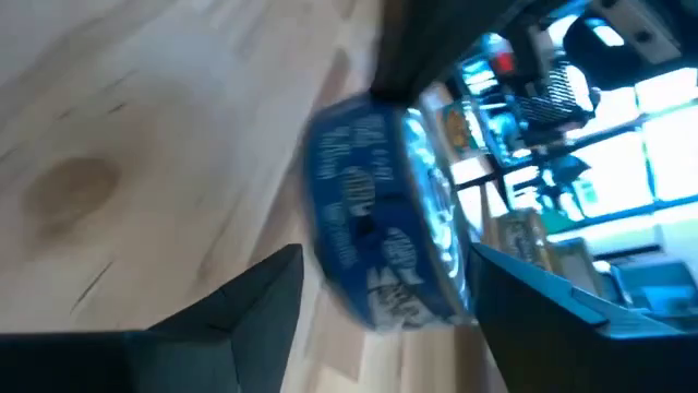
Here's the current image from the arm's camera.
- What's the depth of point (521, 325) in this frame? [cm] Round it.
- 8 cm
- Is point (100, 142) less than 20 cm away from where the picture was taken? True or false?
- true
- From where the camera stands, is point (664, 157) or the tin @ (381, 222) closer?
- the tin @ (381, 222)
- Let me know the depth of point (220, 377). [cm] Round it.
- 5 cm
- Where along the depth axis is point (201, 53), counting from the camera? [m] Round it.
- 0.16 m
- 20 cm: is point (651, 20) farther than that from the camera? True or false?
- false
